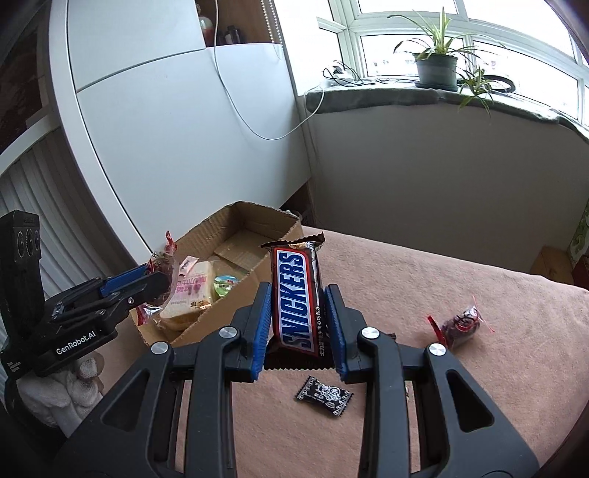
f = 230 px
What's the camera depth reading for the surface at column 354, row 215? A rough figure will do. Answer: approximately 862mm
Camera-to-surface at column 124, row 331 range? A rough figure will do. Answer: approximately 278mm
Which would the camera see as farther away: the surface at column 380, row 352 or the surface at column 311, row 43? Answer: the surface at column 311, row 43
